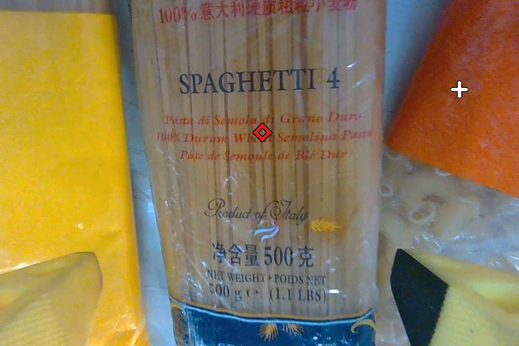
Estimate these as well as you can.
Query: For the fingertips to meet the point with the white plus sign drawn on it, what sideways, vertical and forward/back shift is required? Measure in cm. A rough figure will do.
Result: 7 to the right, 4 up and 3 forward
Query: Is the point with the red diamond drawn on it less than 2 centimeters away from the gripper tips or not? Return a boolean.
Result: false
